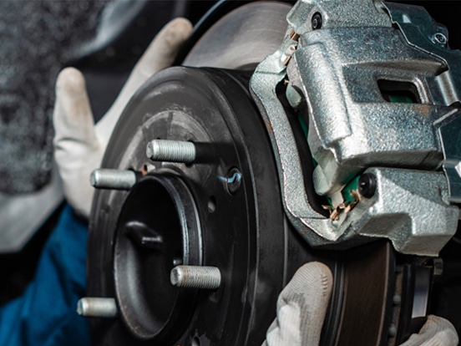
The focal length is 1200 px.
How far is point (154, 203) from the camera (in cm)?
79.6
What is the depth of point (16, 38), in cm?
104.3
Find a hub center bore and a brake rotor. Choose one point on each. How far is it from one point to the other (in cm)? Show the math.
Hub center bore: pixel (155, 256), depth ≈ 80.2 cm
Brake rotor: pixel (208, 241), depth ≈ 72.7 cm
Difference in the image plane ≈ 4.1 cm
Depth difference = 80.2 - 72.7 = 7.5 cm
Total distance = √(difference in the image plane² + depth difference²) = √(4.1² + 7.5²) = 8.5 cm
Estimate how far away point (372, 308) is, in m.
0.67
